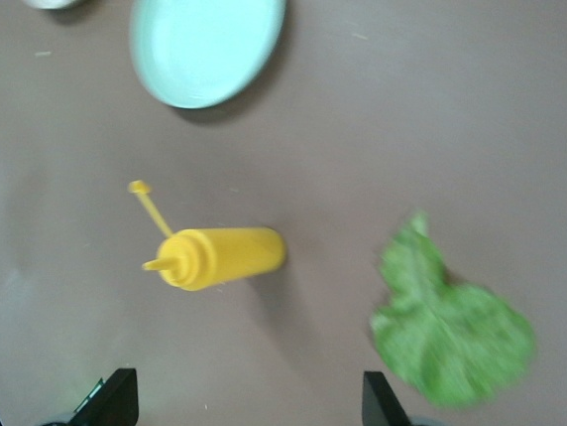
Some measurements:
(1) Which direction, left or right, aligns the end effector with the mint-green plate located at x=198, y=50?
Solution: left
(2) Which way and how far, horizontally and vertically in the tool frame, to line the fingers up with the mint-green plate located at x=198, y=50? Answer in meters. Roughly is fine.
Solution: left 0.08 and up 0.25
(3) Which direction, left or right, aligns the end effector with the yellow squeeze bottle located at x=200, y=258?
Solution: left
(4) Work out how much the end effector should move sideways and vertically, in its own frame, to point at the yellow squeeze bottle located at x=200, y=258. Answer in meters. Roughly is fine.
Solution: left 0.05 and up 0.03
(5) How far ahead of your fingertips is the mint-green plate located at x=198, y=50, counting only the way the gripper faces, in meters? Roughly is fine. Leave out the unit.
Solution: 0.32
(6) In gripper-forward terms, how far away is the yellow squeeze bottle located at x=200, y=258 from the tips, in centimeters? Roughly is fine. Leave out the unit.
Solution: 12
